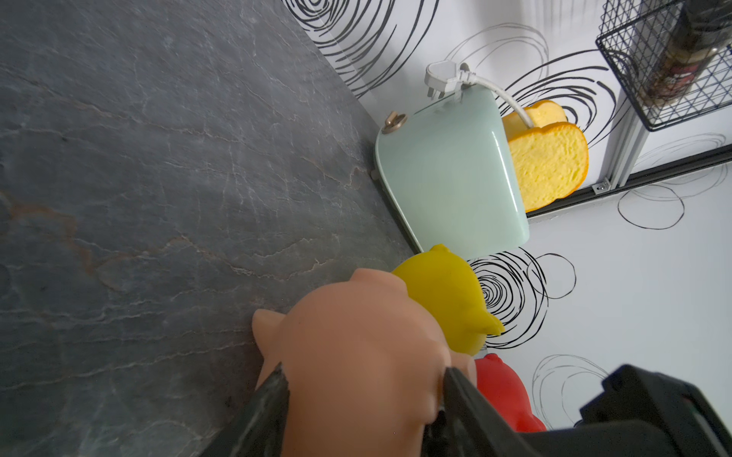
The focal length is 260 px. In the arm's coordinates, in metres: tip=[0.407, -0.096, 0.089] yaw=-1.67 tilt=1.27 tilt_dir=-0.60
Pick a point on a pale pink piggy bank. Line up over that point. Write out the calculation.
Pale pink piggy bank: pixel (364, 354)
Spot straight below the gripper: (363, 375)
Error right in the picture: about -0.001 m
Error up in the picture: about 0.007 m
Picture right, in the arm's axes = (cos(yaw), sin(yaw)) = (cos(-1.67), sin(-1.67)) = (-0.099, -0.995)
Picture up, in the arm's axes = (-sin(yaw), cos(yaw)) = (0.995, -0.099)
Move = error right * picture right + error up * picture up = -0.001 * (-0.099, -0.995) + 0.007 * (0.995, -0.099) = (0.007, 0.000) m
Goal = tip + move = (0.407, -0.096) + (0.007, 0.000) = (0.414, -0.096) m
Distance to move = sqrt(0.007^2 + 0.000^2) = 0.007 m
Lined up to begin with (within 0.02 m)? 0.007 < 0.02, so yes
